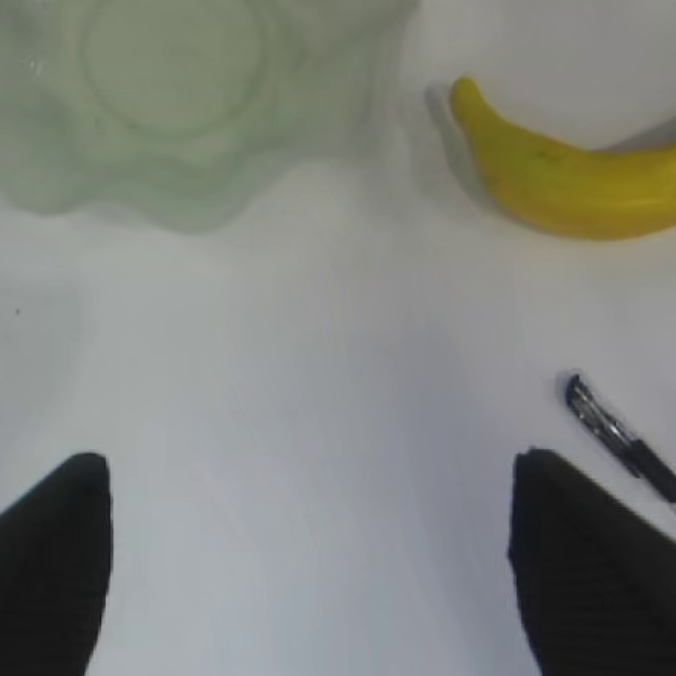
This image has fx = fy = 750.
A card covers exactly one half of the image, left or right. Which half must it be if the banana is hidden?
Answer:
right
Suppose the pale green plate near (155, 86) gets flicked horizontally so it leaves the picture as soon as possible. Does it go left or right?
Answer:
left
